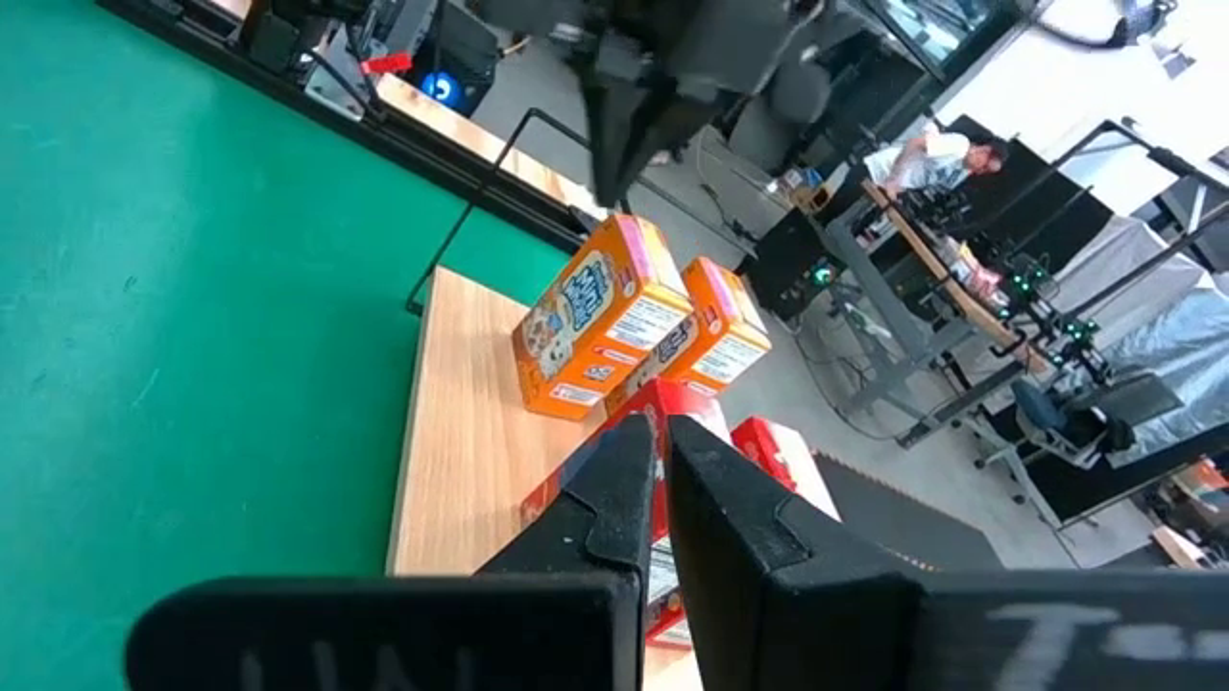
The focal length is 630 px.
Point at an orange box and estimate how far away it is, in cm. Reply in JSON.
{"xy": [611, 306], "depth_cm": 36.3}
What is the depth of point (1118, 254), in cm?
333.6
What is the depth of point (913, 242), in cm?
306.4
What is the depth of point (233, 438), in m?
0.318
